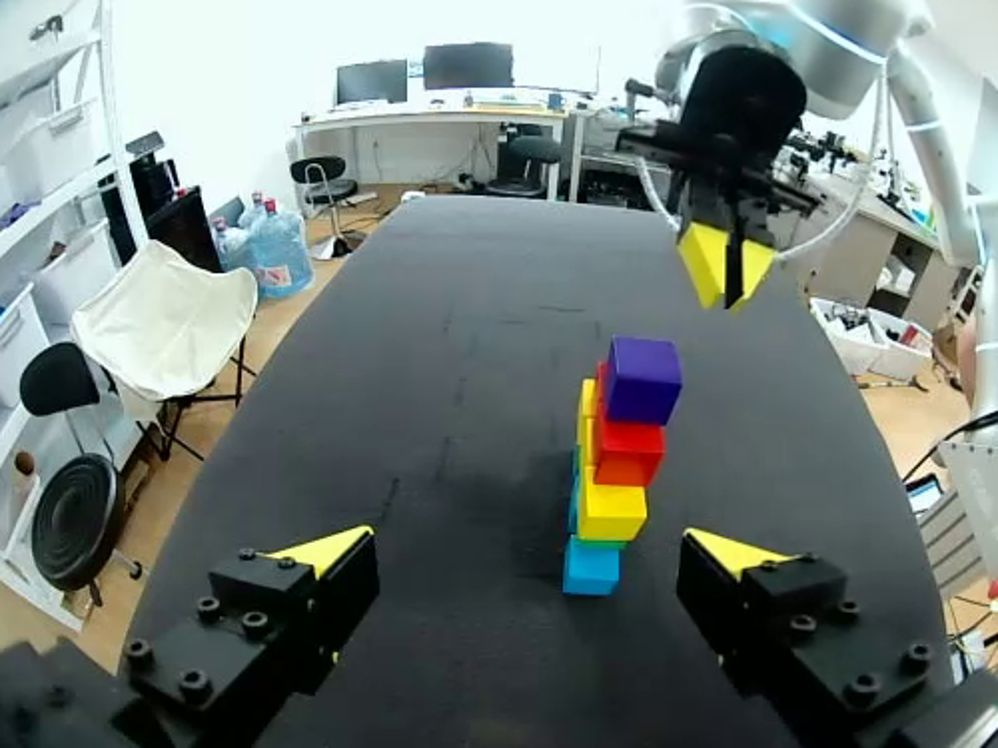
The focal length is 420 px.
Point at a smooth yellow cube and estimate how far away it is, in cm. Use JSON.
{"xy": [611, 511], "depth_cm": 19.6}
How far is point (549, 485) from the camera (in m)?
0.310
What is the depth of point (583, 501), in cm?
20.9
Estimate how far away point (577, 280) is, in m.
0.532
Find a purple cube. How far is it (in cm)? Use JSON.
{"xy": [641, 383], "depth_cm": 18.5}
